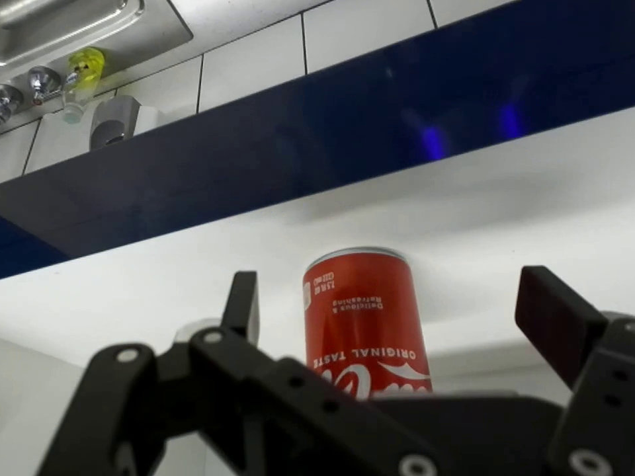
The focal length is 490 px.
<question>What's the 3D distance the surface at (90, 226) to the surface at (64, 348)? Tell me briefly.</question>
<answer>roughly 15.5 centimetres</answer>
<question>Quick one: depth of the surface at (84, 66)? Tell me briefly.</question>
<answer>Roughly 86.4 centimetres from the viewpoint.</answer>
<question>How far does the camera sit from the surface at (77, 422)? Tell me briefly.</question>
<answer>8.7 centimetres.</answer>
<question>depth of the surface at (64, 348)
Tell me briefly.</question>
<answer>Roughly 34.4 centimetres.</answer>
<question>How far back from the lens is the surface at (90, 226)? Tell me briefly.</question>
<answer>About 23.7 centimetres from the camera.</answer>
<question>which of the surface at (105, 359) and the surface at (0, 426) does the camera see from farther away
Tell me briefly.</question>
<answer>Looks like the surface at (0, 426).</answer>
